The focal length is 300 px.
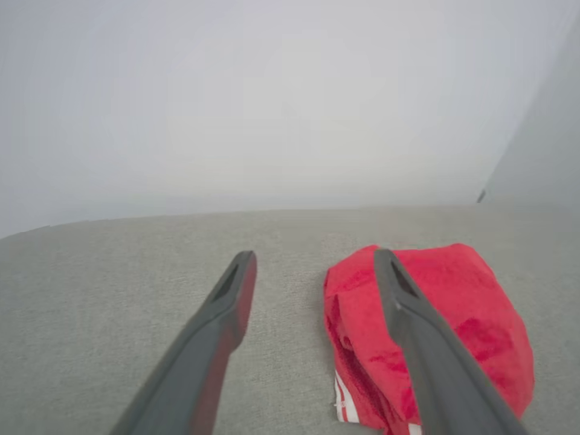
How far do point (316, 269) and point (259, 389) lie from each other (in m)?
0.15

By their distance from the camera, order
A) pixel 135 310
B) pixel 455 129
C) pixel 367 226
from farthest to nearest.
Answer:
pixel 455 129
pixel 367 226
pixel 135 310

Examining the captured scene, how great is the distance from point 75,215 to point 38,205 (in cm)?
5.7

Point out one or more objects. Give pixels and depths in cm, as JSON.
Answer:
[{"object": "garment", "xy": [478, 313], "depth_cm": 23.8}]

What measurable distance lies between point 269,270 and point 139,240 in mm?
185

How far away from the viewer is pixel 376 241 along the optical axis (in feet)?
1.39

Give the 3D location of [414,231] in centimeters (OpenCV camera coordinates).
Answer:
(19.5, 2.3, 45.0)

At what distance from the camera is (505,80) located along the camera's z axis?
1.848ft

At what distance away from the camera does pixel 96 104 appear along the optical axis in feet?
1.49

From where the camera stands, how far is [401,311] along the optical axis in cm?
7.5

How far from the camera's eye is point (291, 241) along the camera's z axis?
42.0cm

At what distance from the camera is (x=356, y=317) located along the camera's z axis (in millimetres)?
261

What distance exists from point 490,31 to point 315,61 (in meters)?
0.34

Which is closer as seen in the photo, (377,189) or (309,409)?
(309,409)

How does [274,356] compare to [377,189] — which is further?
[377,189]

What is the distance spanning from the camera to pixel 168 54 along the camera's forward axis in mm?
426

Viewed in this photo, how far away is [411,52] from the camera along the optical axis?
49.5 cm

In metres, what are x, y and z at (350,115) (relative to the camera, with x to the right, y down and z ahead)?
(0.114, -0.193, 0.545)
